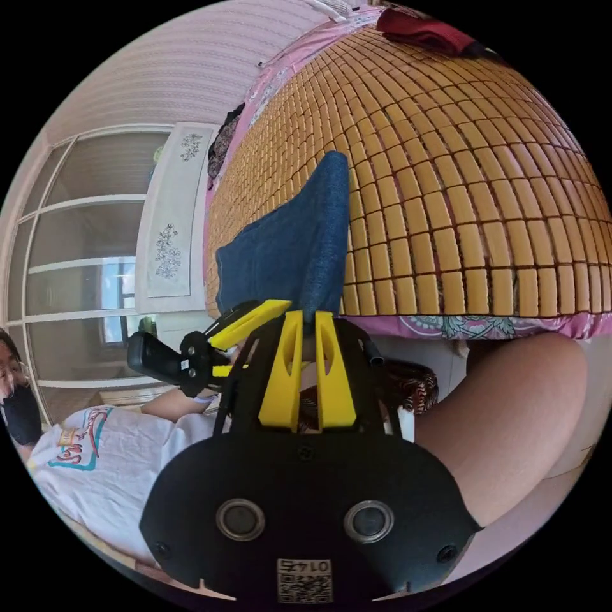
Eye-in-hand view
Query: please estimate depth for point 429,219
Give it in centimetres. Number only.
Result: 13.4
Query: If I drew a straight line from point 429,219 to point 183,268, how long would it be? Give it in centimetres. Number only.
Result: 144.3
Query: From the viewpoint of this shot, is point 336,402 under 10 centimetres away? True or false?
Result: true
